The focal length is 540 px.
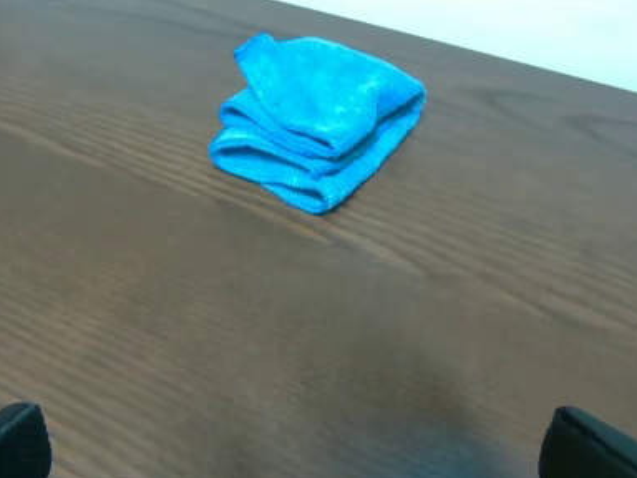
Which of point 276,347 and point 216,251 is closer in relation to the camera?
point 276,347

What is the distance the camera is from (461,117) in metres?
0.468

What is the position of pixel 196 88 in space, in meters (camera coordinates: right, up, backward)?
(-0.103, 0.126, -0.448)

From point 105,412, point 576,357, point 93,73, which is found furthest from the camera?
point 93,73

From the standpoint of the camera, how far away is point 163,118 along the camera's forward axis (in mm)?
409

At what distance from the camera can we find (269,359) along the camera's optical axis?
267 mm

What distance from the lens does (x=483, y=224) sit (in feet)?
1.201

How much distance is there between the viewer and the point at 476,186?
0.397 metres

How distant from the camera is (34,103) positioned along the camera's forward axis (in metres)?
0.402

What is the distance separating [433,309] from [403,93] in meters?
0.175

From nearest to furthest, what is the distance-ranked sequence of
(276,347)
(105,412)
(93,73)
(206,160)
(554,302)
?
(105,412)
(276,347)
(554,302)
(206,160)
(93,73)

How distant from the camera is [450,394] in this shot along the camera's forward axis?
267mm

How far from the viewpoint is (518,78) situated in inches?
21.18

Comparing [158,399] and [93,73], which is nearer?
[158,399]

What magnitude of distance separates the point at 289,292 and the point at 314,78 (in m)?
0.169

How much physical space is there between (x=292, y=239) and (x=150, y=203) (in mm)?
94

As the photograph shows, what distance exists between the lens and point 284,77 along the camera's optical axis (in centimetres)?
37.7

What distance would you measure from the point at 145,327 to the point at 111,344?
0.71 inches

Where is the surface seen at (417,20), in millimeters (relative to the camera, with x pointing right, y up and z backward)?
(107, 240, -598)

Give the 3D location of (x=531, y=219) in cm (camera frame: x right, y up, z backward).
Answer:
(14.6, 1.3, -37.8)

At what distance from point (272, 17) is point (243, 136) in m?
0.281

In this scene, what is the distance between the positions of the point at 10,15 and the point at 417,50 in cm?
40.4

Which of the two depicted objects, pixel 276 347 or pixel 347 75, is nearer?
pixel 276 347
